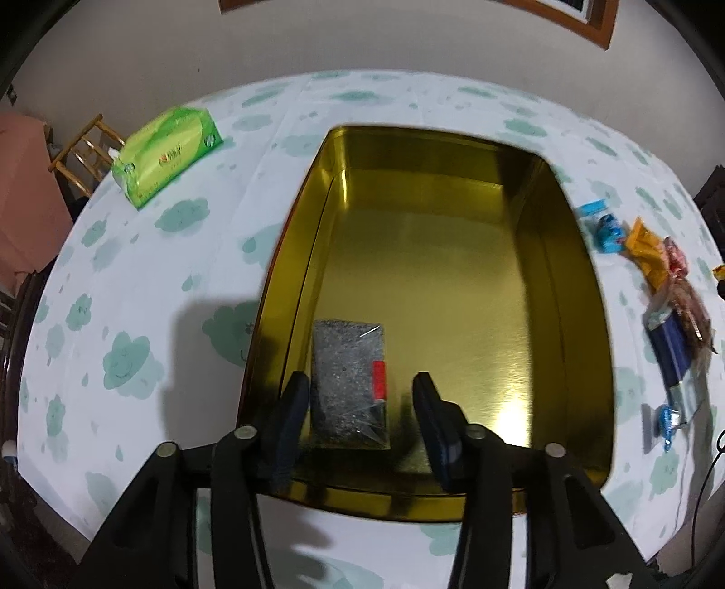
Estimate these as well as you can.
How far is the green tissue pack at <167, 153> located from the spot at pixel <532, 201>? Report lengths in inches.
Estimated: 14.6 in.
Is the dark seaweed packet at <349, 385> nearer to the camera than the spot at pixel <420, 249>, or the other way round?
The dark seaweed packet at <349, 385> is in front.
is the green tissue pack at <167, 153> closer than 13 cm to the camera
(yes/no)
No.
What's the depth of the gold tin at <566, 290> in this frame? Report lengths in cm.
I'd say 15.0 cm.
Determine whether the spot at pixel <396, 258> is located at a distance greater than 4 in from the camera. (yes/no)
Yes.
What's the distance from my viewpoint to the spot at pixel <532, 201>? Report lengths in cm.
About 19.2 cm.
